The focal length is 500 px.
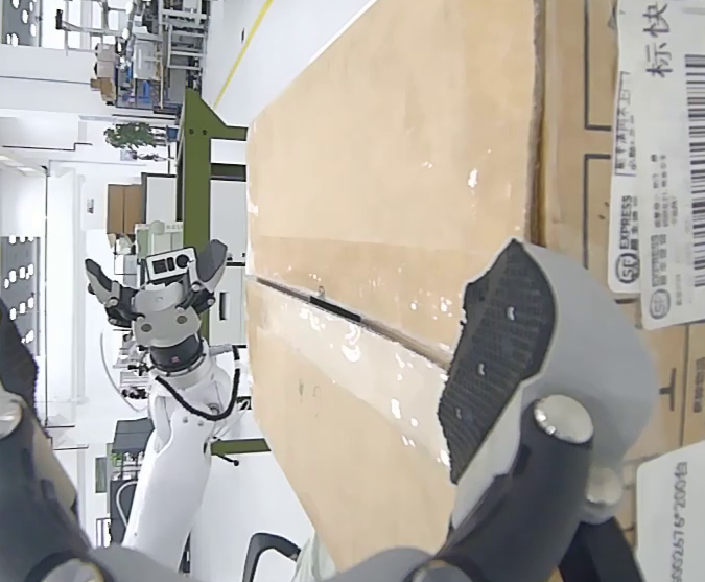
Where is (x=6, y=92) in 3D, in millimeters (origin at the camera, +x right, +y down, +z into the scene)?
(-3538, -2029, 4465)

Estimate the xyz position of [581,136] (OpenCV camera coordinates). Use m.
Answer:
(0.048, -0.033, 0.108)

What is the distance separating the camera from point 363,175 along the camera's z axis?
18.3 centimetres

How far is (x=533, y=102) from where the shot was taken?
4.19 inches

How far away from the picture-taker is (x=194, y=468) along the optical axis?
54.9 cm

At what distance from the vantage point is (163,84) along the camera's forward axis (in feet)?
15.40

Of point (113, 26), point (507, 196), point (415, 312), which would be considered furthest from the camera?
point (113, 26)

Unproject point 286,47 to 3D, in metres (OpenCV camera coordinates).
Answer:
(-0.360, -1.326, 2.576)

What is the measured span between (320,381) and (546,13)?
180 millimetres

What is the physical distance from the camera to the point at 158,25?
432.0cm

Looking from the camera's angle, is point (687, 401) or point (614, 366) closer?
point (614, 366)

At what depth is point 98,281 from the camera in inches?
18.44

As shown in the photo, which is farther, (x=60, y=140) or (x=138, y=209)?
(x=60, y=140)

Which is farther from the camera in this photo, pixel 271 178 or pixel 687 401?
pixel 271 178

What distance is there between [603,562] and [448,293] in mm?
75

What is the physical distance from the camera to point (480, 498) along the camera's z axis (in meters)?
0.07

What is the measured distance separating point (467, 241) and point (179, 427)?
1.610 ft

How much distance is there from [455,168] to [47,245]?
22.297 feet

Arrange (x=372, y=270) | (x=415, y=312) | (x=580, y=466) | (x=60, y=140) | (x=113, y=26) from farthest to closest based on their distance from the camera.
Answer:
(x=60, y=140), (x=113, y=26), (x=372, y=270), (x=415, y=312), (x=580, y=466)

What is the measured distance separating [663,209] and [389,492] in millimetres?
125

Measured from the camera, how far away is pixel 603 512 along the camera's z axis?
0.08 m

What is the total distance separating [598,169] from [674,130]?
0.077 feet

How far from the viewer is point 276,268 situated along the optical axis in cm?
29.7
